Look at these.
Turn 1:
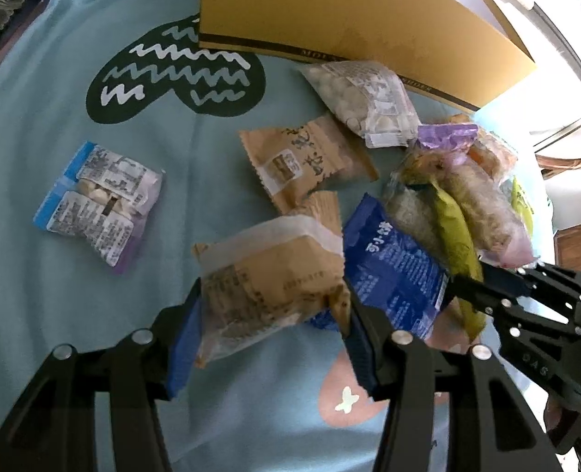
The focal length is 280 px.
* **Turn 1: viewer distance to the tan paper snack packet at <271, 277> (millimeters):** 97
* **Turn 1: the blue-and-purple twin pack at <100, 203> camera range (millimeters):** 143
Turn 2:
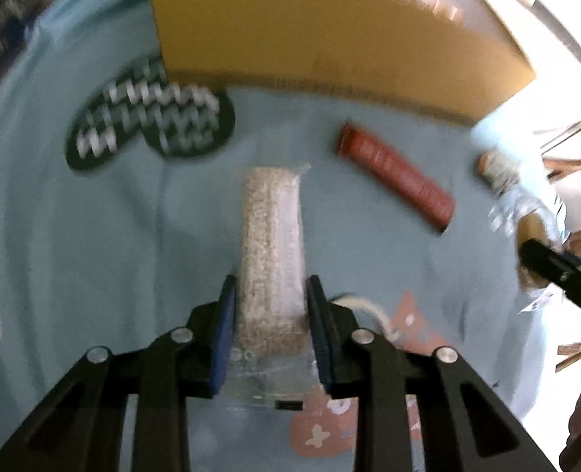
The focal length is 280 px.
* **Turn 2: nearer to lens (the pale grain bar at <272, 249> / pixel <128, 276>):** pale grain bar at <272, 249>
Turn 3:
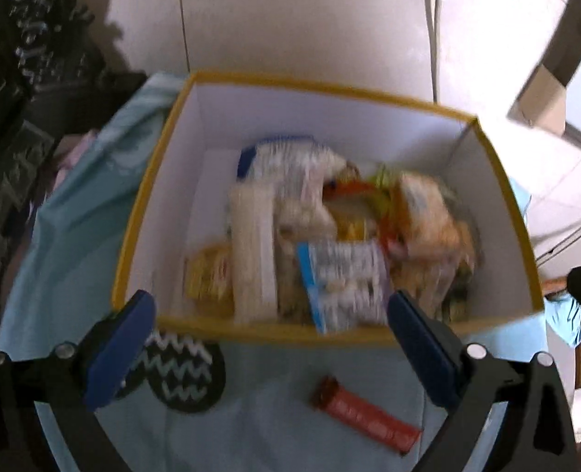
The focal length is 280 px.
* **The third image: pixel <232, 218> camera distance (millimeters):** 198
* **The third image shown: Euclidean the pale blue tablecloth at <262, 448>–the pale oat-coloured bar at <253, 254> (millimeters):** 183
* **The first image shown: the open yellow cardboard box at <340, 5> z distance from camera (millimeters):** 155
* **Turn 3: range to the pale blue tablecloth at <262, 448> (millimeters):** 206
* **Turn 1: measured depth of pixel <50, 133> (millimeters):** 149
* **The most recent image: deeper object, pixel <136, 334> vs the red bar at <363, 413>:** red bar at <363, 413>
